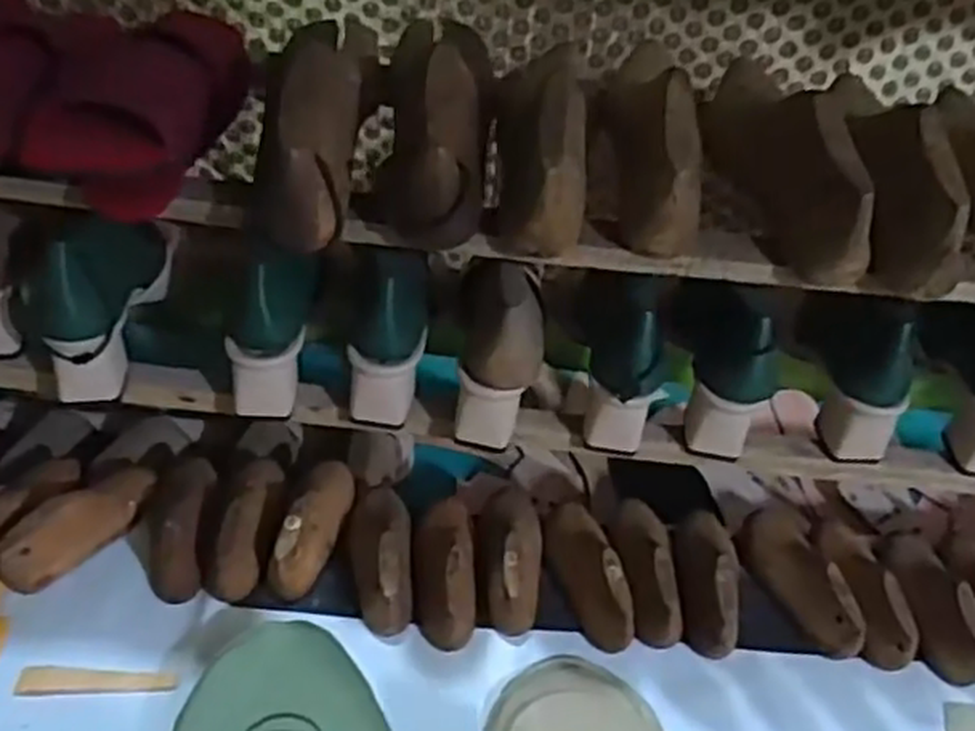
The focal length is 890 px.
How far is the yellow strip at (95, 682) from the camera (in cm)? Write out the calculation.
Edges: (16, 681), (177, 680)
Real span: about 11.8 cm
Span in the image = sqrt((177 - 16)^2 + (681 - 680)^2) = 161 px
Distance = focal length * real span / span in the image = 890 * 11.8 / 161 = 65.2 cm
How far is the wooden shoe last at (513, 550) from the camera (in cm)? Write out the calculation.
Edges: (510, 484), (510, 636)
Real span: about 12.5 cm
Span in the image = 636 - 484 = 152 px
Distance = focal length * real span / span in the image = 890 * 12.5 / 152 = 73.2 cm
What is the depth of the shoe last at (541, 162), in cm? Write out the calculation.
Edges: (550, 49), (549, 256)
Real span: about 14.1 cm
Span in the image = sqrt((550 - 549)^2 + (256 - 49)^2) = 207 px
Distance = focal length * real span / span in the image = 890 * 14.1 / 207 = 60.6 cm
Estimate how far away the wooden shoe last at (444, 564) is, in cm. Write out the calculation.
Edges: (442, 499), (448, 650)
Real span: about 12.3 cm
Span in the image = sqrt((448 - 442)^2 + (650 - 499)^2) = 151 px
Distance = focal length * real span / span in the image = 890 * 12.3 / 151 = 72.5 cm
